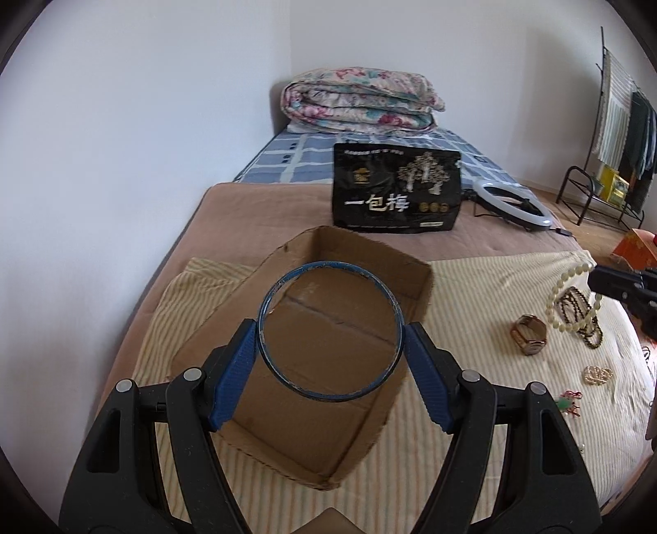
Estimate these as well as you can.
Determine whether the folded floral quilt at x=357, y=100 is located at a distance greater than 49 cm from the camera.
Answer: Yep
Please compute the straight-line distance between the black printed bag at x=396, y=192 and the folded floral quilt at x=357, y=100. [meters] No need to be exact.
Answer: About 0.79 m
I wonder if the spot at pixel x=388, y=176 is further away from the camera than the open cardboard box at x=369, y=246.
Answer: Yep
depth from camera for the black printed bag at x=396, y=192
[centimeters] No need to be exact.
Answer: About 41 cm
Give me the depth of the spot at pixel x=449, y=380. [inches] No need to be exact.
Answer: About 3 in
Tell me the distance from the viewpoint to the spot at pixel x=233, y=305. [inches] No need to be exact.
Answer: About 9 in
